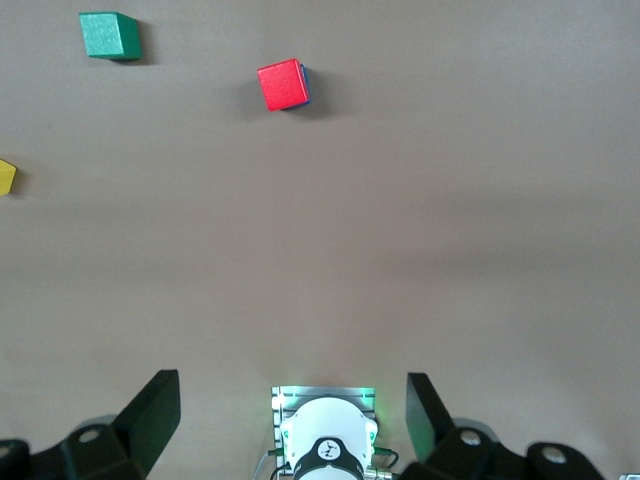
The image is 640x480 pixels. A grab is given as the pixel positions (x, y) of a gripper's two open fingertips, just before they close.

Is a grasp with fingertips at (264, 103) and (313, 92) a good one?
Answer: Yes

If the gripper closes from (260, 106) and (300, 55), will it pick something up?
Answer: Yes

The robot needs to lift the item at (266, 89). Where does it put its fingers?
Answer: [[258, 94], [314, 78]]

